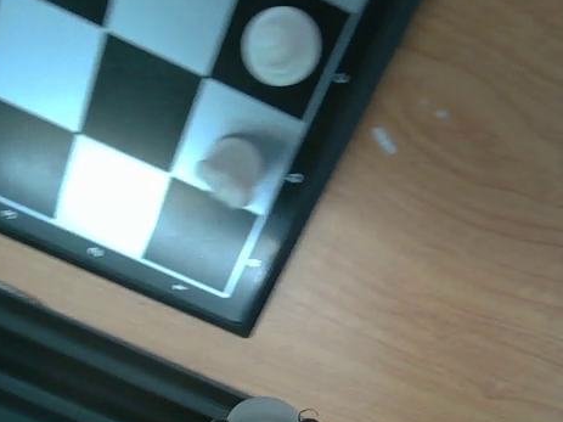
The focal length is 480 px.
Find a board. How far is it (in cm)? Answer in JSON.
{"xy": [55, 114], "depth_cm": 14.7}
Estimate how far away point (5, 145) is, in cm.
15.2
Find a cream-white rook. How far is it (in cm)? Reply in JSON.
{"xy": [281, 38], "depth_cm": 12.7}
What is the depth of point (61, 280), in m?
0.188
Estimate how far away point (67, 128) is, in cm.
14.8
